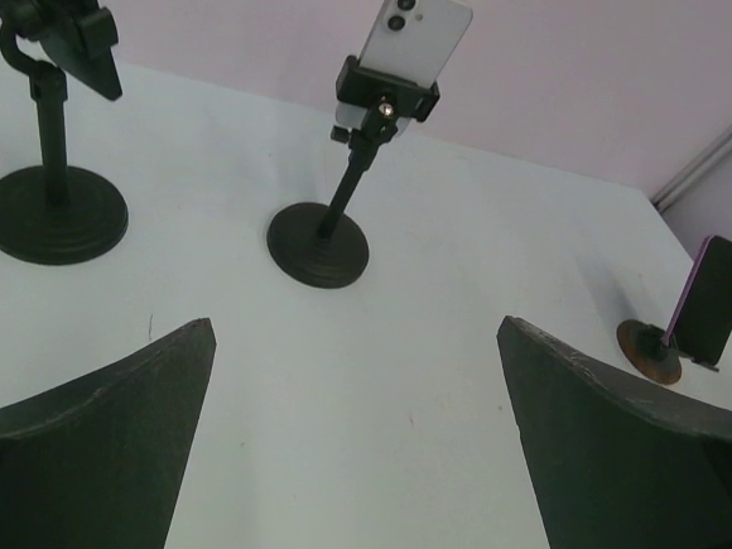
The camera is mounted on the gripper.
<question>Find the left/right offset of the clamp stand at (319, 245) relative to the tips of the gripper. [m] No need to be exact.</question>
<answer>left 0.04</answer>
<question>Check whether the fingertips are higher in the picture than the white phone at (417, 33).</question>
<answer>no</answer>
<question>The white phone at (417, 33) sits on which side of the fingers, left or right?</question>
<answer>right</answer>
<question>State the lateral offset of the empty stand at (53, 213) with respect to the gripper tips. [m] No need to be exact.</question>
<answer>left 0.26</answer>
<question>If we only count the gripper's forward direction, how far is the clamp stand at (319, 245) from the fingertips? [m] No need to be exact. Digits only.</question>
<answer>0.26</answer>
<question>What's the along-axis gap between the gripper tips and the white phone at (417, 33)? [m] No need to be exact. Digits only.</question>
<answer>0.31</answer>
